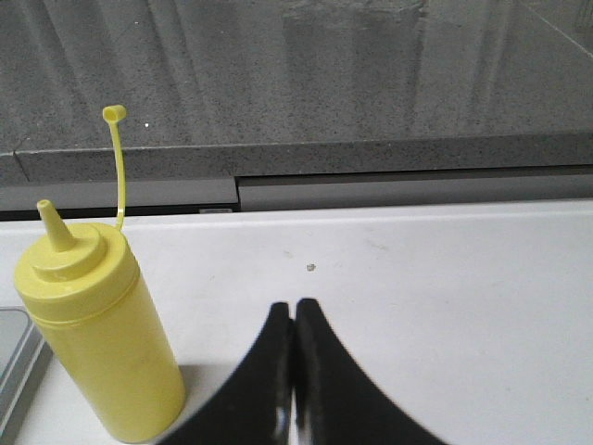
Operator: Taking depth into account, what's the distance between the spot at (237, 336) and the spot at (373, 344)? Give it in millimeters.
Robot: It's about 118 millimeters.
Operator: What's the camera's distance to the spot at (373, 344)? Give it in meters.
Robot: The camera is 0.389 meters from the spot at (373, 344).
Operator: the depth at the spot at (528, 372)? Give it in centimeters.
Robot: Somewhere near 36.1 centimeters.
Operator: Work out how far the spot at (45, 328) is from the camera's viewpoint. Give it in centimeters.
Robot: Depth: 24.6 centimeters.
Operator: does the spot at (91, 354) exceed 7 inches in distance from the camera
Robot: yep
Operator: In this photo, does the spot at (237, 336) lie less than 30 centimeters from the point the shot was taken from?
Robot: nope
